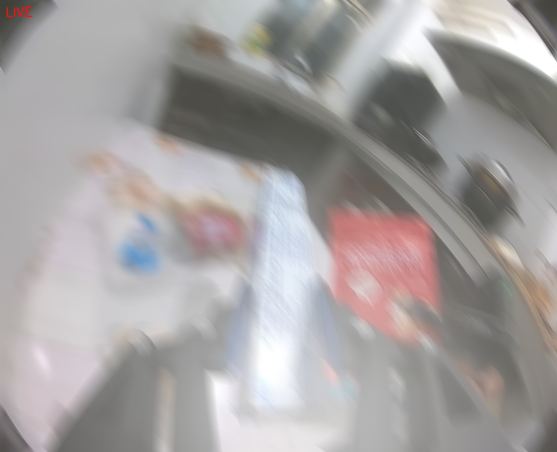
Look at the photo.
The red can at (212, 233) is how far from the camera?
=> approx. 28.5 cm
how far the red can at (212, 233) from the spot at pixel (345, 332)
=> approx. 24.1 cm
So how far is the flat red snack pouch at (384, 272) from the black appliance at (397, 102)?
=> approx. 141.9 cm
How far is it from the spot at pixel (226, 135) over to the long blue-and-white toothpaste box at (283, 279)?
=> approx. 143.2 cm
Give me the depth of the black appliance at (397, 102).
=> approx. 111.9 cm
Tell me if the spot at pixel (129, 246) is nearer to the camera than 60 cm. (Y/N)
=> Y
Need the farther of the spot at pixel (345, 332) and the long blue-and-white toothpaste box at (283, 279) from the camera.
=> the long blue-and-white toothpaste box at (283, 279)
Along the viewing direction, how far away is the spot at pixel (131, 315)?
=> approx. 19.3 cm
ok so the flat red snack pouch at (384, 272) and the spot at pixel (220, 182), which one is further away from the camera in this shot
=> the spot at pixel (220, 182)
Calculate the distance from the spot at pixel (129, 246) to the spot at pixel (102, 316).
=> approx. 9.7 cm
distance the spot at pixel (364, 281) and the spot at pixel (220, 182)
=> approx. 42.8 cm
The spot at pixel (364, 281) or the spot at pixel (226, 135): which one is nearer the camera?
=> the spot at pixel (364, 281)
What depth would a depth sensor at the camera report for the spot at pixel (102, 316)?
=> approx. 16.7 cm
